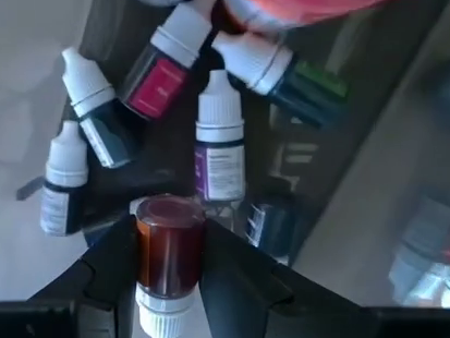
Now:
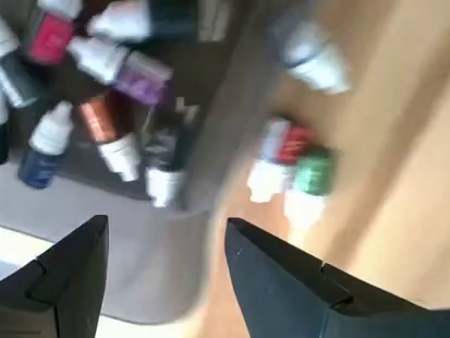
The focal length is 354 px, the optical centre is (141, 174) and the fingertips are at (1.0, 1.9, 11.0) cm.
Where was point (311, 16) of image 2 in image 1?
out of view
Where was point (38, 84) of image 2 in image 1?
[132, 144]
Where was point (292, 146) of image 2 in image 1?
out of view
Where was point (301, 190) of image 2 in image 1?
out of view
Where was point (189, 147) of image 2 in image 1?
[300, 230]
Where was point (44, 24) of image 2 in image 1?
[151, 71]
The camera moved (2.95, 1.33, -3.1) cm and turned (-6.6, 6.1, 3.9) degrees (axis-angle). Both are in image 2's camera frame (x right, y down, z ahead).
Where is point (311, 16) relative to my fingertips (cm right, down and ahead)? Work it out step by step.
Same point in image 1: out of view, so can't triangulate
Depth by eye ≈ 16.2 cm
Right of the camera = (x - centre x) × depth / focal length = (311 - 141) × 16.2 / 354 = 7.8 cm
Down from the camera = (y - centre y) × depth / focal length = (16 - 174) × 16.2 / 354 = -7.2 cm
From the fingertips = (right, down, depth) - fingertips = (7.8, -7.2, 16.2) - (1.0, 1.9, 11.0) = (6.8, -9.1, 5.2) cm
Between the fingers? no
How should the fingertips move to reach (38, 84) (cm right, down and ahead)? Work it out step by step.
Same point in image 1: (132, 144)
Lens distortion: small
Without the rotation = (132, 144) rotated by (6.6, -6.1, -3.9) degrees = (90, 104)
Disparity in x = 90 - 38 = 52 px
Pixels from centre = 90 - 141 = -51 px
Depth = (focal length × move right - pixels from centre × move ahead) / disparity = (354 × 2.95 - (-51) × (-3.1)) / 52 = (1044.3 - 158.1) / 52 = 886.2 / 52 = 17.0 cm
Right of the camera = (x - centre x) × depth / focal length = (38 - 141) × 17.0 / 354 = -4.9 cm
Down from the camera = (y - centre y) × depth / focal length = (84 - 174) × 17.0 / 354 = -4.3 cm
From the fingertips = (right, down, depth) - fingertips = (-4.9, -4.3, 17.0) - (1.0, 1.9, 11.0) = (-5.9, -6.2, 6.0) cm
Between the fingers? no
